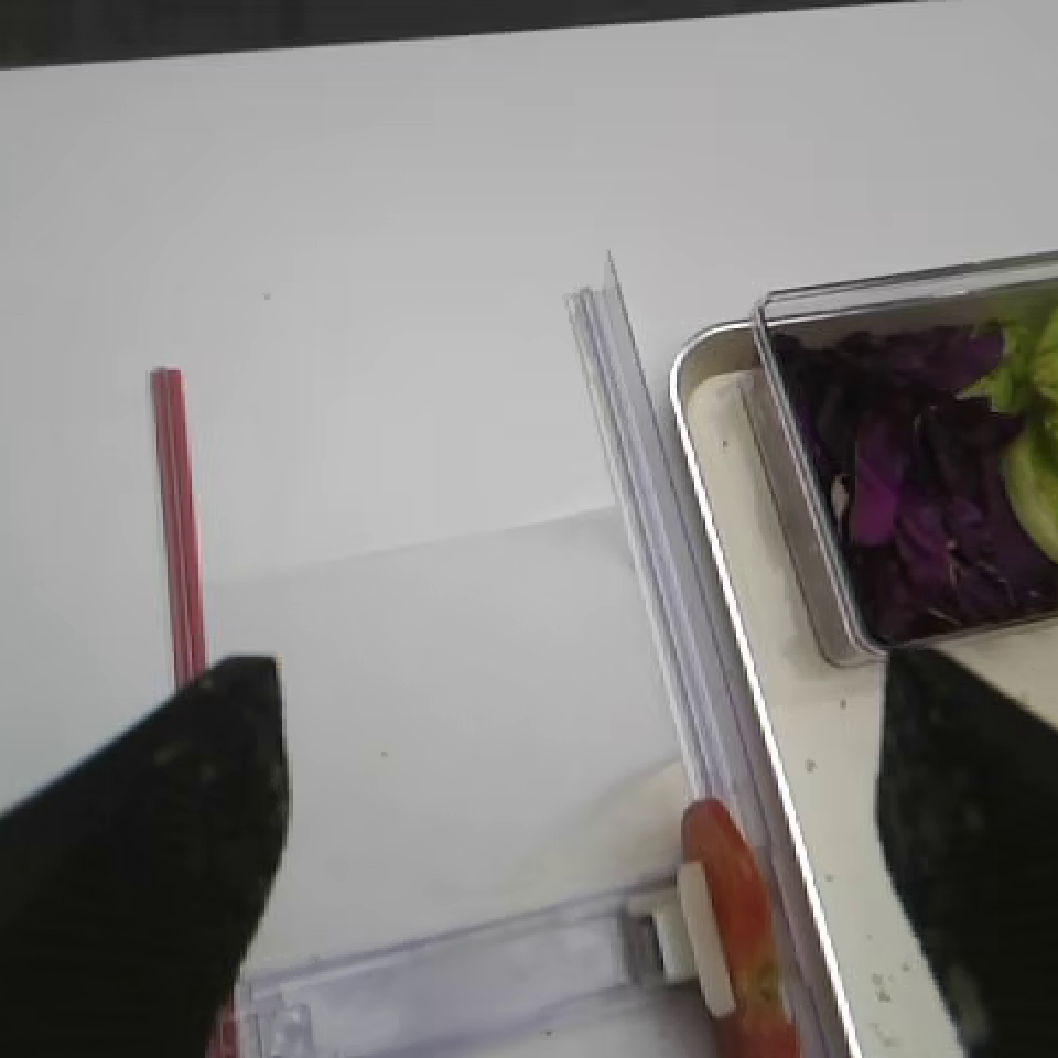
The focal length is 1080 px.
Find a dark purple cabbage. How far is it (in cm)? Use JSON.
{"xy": [940, 556], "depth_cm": 38.2}
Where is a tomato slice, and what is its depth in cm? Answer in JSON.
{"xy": [715, 843], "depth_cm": 31.2}
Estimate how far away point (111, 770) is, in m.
0.09
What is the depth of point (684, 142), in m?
0.47
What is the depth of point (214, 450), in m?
0.40
